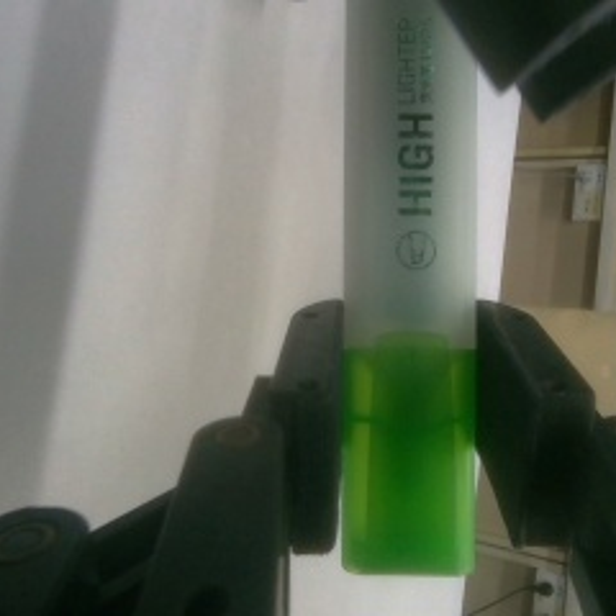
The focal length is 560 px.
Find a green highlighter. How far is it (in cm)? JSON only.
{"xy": [409, 73], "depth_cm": 8.5}
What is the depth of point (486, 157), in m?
0.440
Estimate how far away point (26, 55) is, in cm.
10.7
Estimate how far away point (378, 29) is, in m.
0.086
